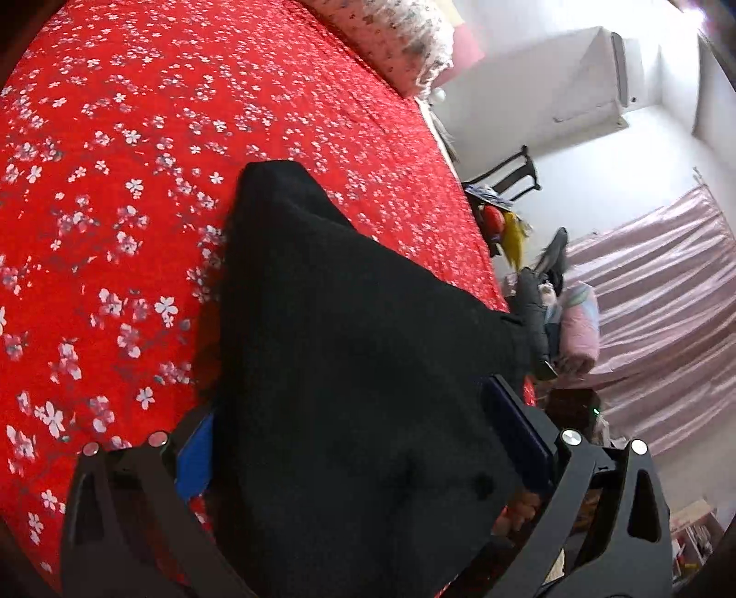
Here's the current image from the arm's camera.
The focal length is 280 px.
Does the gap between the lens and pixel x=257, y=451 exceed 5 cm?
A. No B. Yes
B. Yes
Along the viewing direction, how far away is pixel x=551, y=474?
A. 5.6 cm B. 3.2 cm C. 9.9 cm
A. 5.6 cm
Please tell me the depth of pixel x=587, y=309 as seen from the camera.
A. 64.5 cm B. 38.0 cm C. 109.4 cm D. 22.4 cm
C. 109.4 cm
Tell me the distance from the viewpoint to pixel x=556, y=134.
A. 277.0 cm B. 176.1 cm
B. 176.1 cm
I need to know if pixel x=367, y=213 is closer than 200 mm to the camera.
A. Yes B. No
B. No
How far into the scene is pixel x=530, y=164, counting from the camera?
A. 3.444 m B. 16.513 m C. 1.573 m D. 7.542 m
C. 1.573 m
